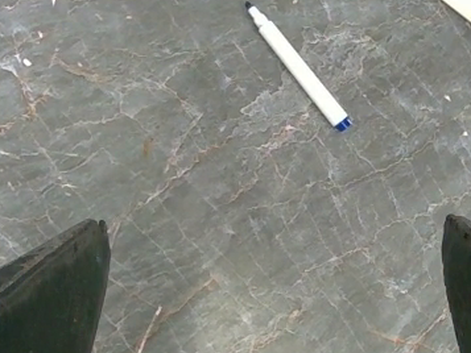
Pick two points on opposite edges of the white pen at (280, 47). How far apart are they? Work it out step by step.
True span ≈ 8.7 cm
Endpoints: (245, 3), (346, 128)
Span in pixels = √((346 - 245)² + (128 - 3)²) = 161 px
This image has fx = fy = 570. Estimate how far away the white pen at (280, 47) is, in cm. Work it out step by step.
Distance = focal length × true span / span in pixels = 570 × 8.7 / 161 = 30.8 cm
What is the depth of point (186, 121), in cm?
28.4
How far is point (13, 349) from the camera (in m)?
0.096
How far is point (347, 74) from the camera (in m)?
0.325
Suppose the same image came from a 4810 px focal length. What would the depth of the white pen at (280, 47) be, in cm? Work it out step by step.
Distance = focal length × true span / span in pixels = 4810 × 8.7 / 161 = 259.9 cm
